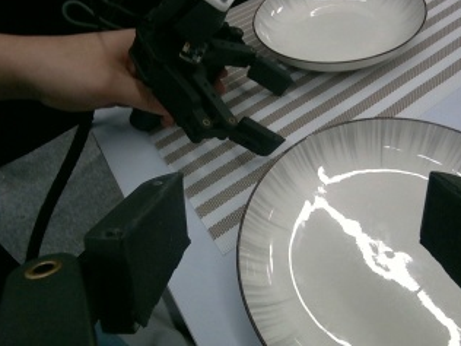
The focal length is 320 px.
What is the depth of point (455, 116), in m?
0.271
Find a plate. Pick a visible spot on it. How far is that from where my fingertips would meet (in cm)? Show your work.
Where the fingertips would meet: at (302, 189), depth ~ 11.2 cm
Plate: at (327, 34), depth ~ 36.2 cm
Forward = object depth - fingertip depth = 36.2 - 11.2 = 25.0 cm
Right of the fingertips ~ 4.8 cm
Down from the fingertips ~ -16.2 cm
Distance = sqrt(forward**2 + right**2 + down**2) = sqrt(25.0**2 + 4.8**2 + (-16.2)**2) = 30.2 cm
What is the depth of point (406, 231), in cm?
20.6
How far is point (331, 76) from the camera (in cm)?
32.3
